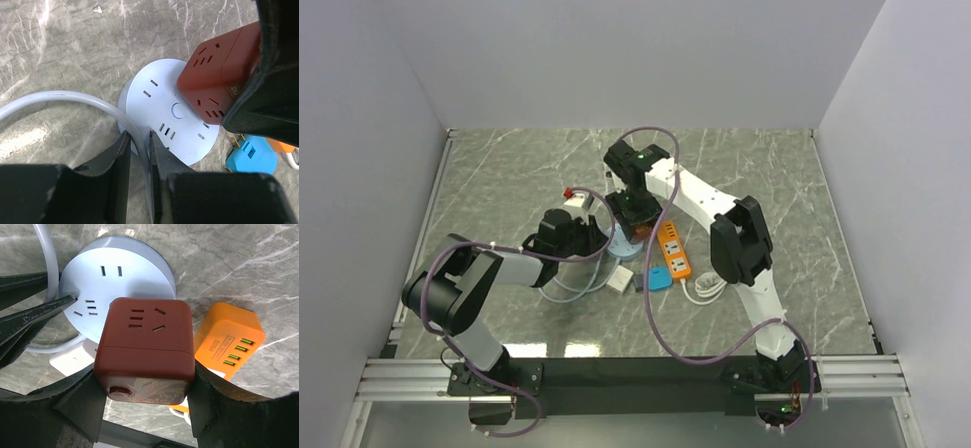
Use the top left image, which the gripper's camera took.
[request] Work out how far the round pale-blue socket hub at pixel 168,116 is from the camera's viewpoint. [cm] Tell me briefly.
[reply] Roughly 16.2 cm.
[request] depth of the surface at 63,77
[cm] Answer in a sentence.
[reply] The camera is 15.8 cm from the surface at 63,77.
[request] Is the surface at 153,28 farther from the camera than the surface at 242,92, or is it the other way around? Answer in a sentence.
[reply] The surface at 153,28 is further.
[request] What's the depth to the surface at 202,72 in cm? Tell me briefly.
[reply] Maybe 12.6 cm.
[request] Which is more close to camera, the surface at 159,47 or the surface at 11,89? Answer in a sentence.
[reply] The surface at 11,89 sits closer.
